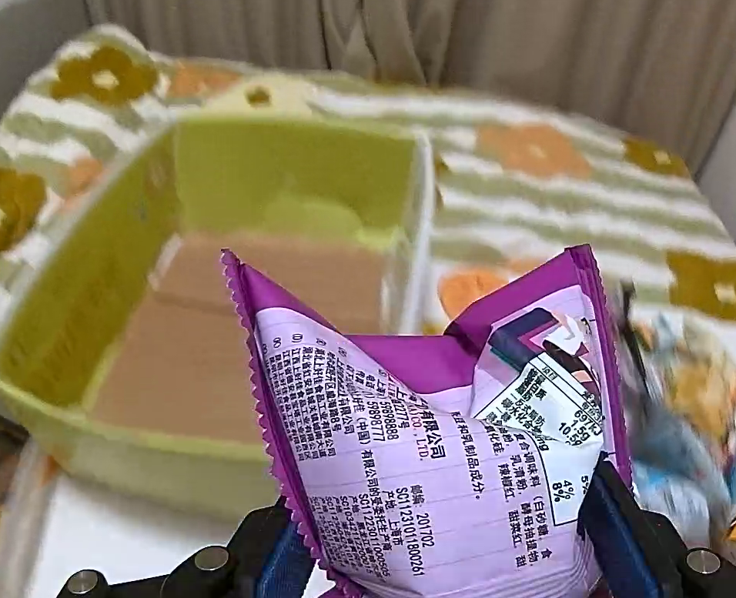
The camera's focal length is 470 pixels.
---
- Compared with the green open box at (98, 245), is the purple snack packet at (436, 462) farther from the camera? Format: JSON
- {"answer": false}
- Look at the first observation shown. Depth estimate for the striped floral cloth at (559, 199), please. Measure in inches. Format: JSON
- {"answer_in": 34.8}
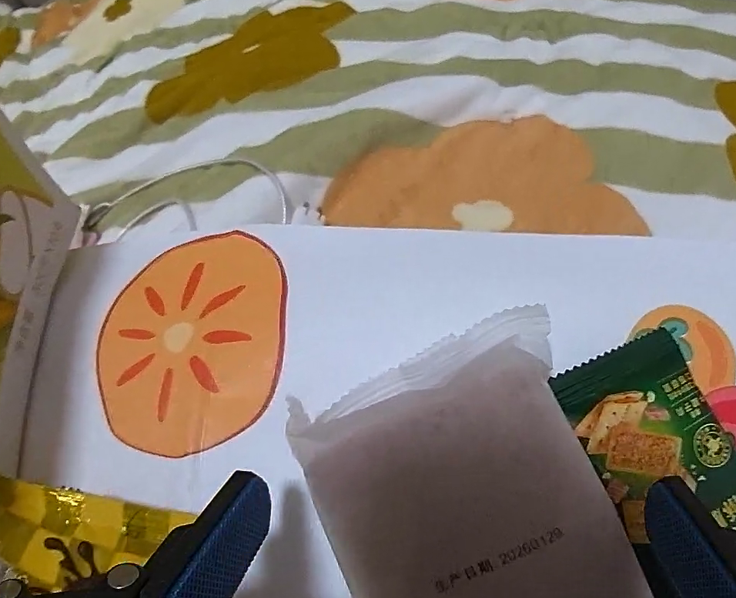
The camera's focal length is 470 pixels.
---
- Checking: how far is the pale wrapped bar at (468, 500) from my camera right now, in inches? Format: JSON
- {"answer_in": 3.4}
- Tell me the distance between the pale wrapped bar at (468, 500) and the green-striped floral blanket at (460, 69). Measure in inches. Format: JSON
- {"answer_in": 18.4}
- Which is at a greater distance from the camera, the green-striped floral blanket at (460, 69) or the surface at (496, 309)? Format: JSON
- {"answer": "green-striped floral blanket at (460, 69)"}
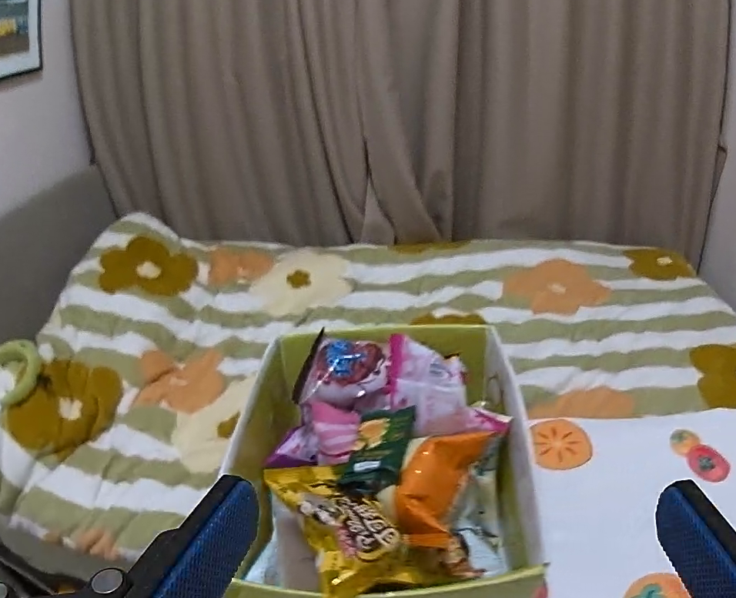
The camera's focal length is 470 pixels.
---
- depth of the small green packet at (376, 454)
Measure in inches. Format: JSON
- {"answer_in": 13.6}
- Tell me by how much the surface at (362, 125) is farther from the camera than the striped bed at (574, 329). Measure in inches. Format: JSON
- {"answer_in": 14.2}
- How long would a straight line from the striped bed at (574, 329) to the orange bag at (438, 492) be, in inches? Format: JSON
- {"answer_in": 31.2}
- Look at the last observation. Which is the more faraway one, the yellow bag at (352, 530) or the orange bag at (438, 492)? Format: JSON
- {"answer": "orange bag"}
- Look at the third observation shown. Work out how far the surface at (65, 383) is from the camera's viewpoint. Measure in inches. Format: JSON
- {"answer_in": 32.6}
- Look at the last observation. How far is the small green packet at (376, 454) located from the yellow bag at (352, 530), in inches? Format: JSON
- {"answer_in": 3.1}
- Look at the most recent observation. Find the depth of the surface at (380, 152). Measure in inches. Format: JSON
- {"answer_in": 53.5}
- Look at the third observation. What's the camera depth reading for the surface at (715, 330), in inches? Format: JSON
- {"answer_in": 35.5}
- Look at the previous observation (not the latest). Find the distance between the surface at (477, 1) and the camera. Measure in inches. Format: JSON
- {"answer_in": 20.8}
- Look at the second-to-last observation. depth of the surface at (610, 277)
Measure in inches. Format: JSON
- {"answer_in": 5.2}
